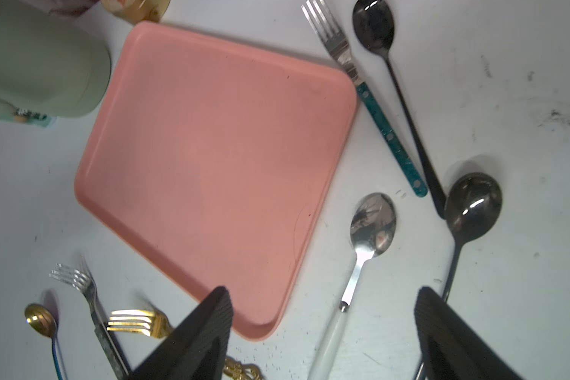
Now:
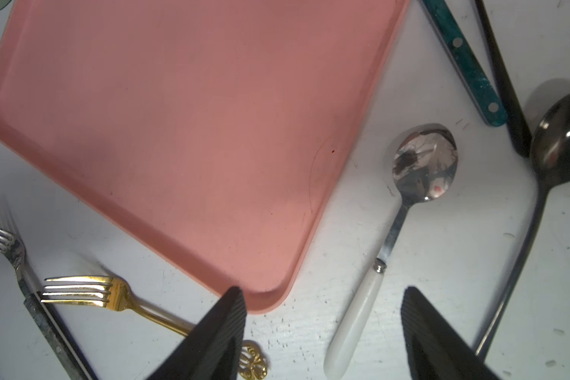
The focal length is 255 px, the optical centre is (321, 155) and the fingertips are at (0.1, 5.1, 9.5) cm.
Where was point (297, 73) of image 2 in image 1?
[284, 157]
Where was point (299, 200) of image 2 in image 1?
[286, 252]
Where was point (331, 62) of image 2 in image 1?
[307, 149]
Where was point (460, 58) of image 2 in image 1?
[393, 147]
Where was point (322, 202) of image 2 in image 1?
[302, 253]
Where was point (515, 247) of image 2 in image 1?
[442, 289]
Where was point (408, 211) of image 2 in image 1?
[363, 261]
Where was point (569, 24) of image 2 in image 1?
[469, 120]
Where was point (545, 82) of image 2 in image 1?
[455, 162]
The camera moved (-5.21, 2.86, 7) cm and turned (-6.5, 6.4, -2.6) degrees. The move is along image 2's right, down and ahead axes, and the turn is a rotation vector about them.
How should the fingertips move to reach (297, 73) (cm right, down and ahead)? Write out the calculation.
In image 1: (284, 157)
Lens distortion: small, but non-square pixels can throw off triangulation
Depth by eye ≈ 20.1 cm
Right of the camera ≈ -1.9 cm
Down from the camera ≈ -6.1 cm
Offset = (right, down, depth) − fingertips = (-1.9, -6.1, 20.1) − (0.1, 5.1, 9.5) = (-2.0, -11.2, 10.6) cm
Between the fingers? no
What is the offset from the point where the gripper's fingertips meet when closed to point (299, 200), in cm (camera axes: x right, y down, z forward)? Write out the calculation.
In image 1: (286, 252)
Lens distortion: small
Without the rotation = (286, 252) rotated by (6.5, -6.4, 2.6) degrees = (254, 220)
Disparity in x = 254 − 299 = -45 px
Pixels from centre = 254 − 321 = -67 px
Depth = (focal length × move right − pixels from centre × move ahead) ÷ disparity = (255 × (-5.21) − (-67) × 7) ÷ (-45) = (-1328.55 − (-469)) ÷ (-45) = -859.55 ÷ (-45) = 19.1 cm
Right of the camera ≈ -1.6 cm
Down from the camera ≈ 3.2 cm
Offset = (right, down, depth) − fingertips = (-1.6, 3.2, 19.1) − (0.1, 5.1, 9.5) = (-1.7, -1.9, 9.6) cm
Between the fingers? no
